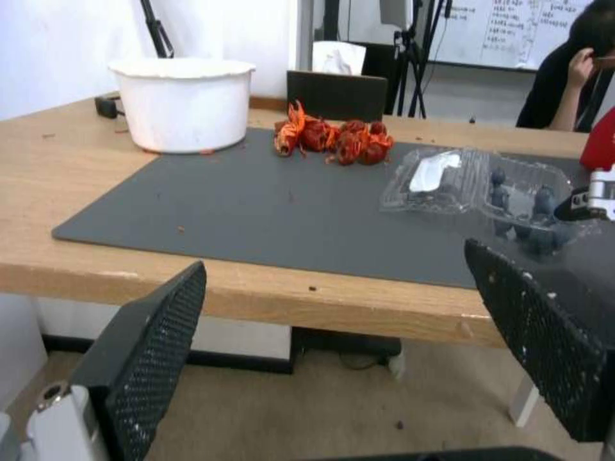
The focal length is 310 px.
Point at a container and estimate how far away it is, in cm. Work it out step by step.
Location: (184, 103)
Opposite edges: (123, 105), (248, 105)
Apparent size = 248 - 123 = 125 px
Physical size ≈ 18.6 cm
Distance from the camera = focal length × physical size / apparent size = 310 × 18.6 / 125 = 46.1 cm
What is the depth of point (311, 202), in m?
0.367
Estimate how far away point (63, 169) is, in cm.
40.5
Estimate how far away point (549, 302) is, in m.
0.078
